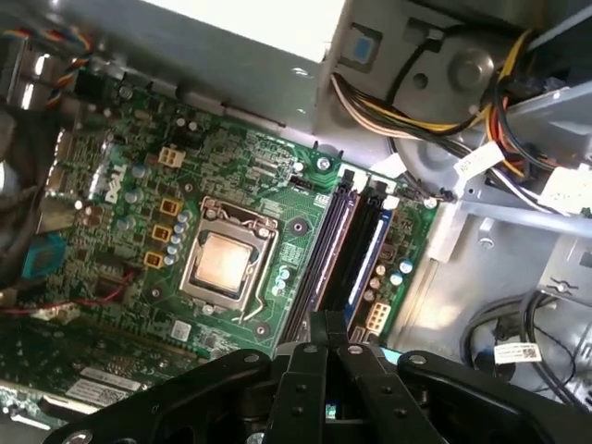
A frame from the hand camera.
the CPU socket - width (inches):
2.0
the CPU socket distance to camera (inches):
9.2
the motherboard at (196, 230) depth from viewpoint (inches):
9.2
